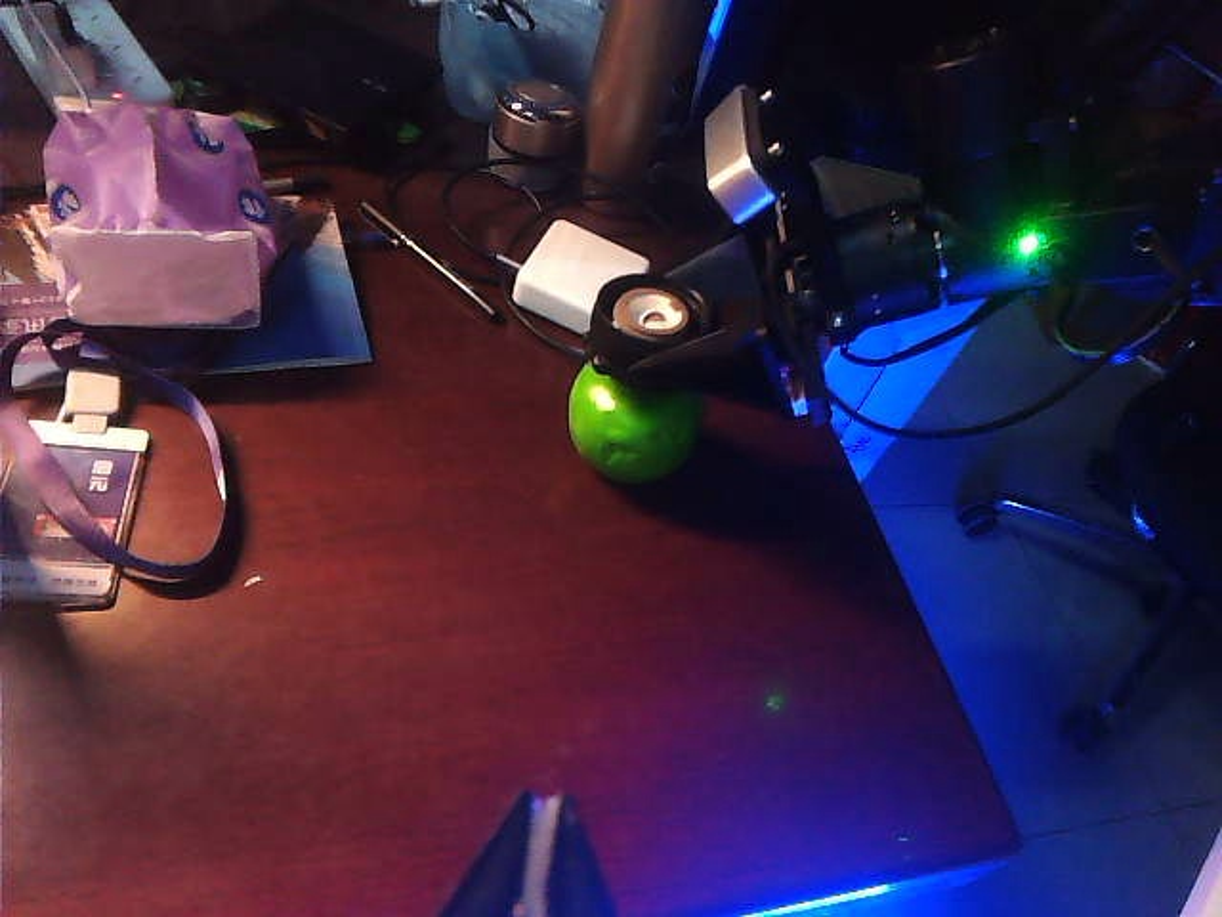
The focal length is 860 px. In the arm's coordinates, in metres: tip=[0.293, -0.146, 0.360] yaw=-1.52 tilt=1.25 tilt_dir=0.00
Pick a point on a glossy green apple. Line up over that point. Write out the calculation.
Glossy green apple: pixel (634, 426)
Where the gripper would land: below the image
Error right in the image ~ 0.053 m
Error up in the image ~ 0.311 m
Image right, in the arm's axes = (cos(yaw), sin(yaw)) = (cos(-1.52), sin(-1.52)) = (0.051, -0.999)
Image up, in the arm's axes = (-sin(yaw), cos(yaw)) = (0.999, 0.051)
Move = error right * image right + error up * image up = 0.053 * (0.051, -0.999) + 0.311 * (0.999, 0.051) = (0.313, -0.037) m
Target = tip + move = (0.293, -0.146) + (0.313, -0.037) = (0.606, -0.183) m
Distance to move = sqrt(0.313**2 + (-0.037)**2) = 0.315 m
Lined up to begin with (within 0.02 m)? 0.315 >= 0.02, so no
